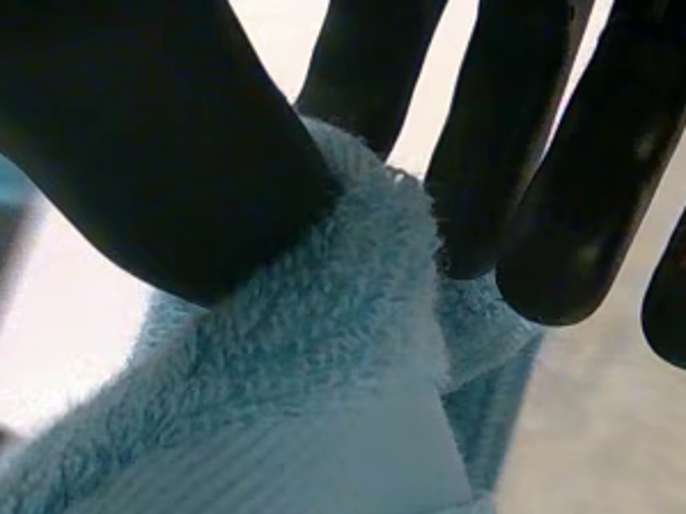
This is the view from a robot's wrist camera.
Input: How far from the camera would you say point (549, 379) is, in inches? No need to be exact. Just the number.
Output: 38
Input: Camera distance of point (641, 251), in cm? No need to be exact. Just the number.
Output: 93
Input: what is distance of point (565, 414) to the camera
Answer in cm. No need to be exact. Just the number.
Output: 93
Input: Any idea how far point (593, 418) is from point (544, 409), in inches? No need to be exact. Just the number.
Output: 3
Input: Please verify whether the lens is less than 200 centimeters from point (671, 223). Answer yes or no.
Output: Yes.
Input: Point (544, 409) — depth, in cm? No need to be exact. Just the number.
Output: 96
